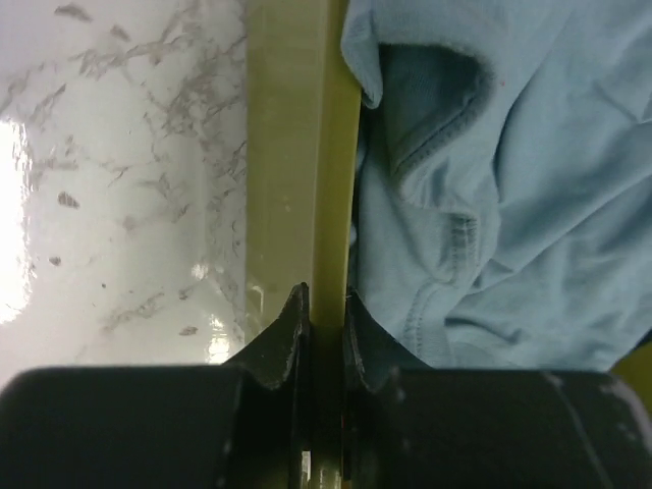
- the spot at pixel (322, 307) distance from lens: 10.7 centimetres.
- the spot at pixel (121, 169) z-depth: 21.6 centimetres.
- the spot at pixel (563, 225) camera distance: 23.7 centimetres.
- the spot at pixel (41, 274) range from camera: 21.1 centimetres.
